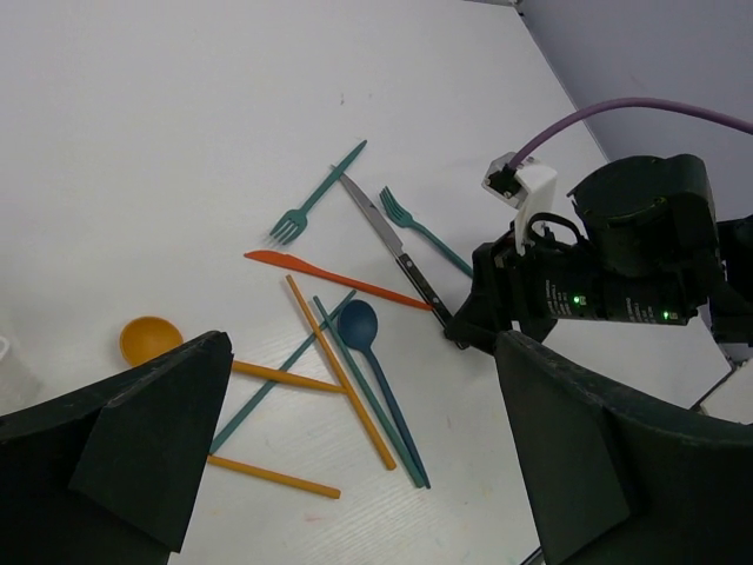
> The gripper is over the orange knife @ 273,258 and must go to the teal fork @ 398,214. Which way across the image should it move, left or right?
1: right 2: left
1
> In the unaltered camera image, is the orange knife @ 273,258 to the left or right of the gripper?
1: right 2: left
2
